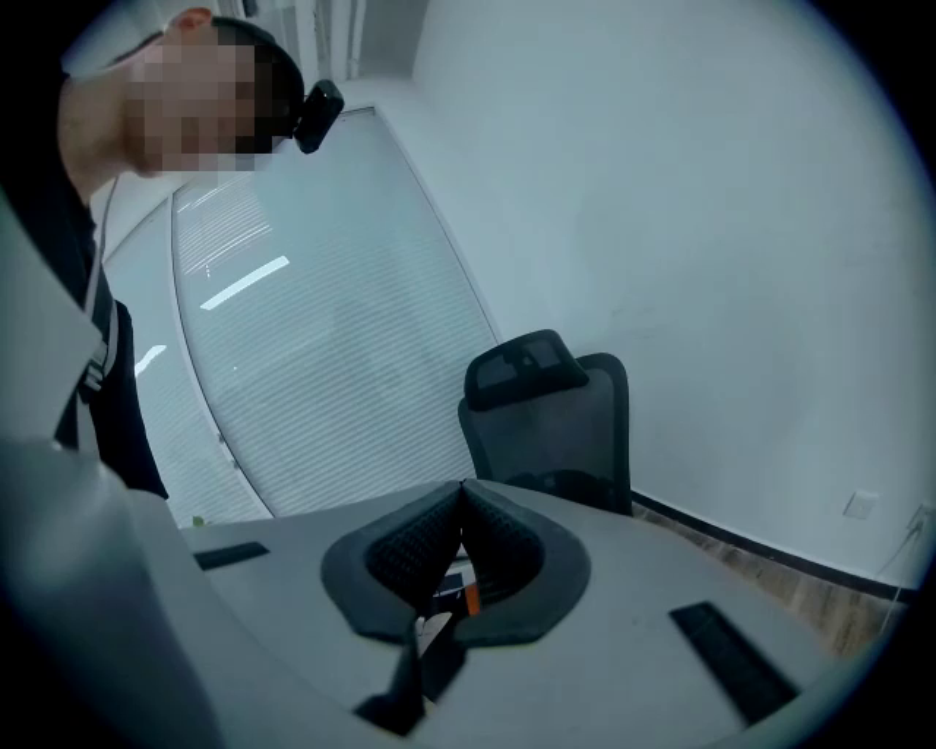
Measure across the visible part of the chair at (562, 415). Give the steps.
True size: about 46.8 cm
Edges: (464, 391), (628, 432)
Apparent size = sqrt((628 - 464)^2 + (432 - 391)^2) = 169 px
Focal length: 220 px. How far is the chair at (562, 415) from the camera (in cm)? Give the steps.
Distance from the camera = focal length * true size / apparent size = 220 * 46.8 / 169 = 60.9 cm
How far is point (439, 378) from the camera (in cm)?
78.8
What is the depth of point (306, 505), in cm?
62.3
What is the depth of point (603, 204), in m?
0.499
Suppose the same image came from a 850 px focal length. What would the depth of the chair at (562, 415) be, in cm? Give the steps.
Distance from the camera = focal length * true size / apparent size = 850 * 46.8 / 169 = 235.4 cm
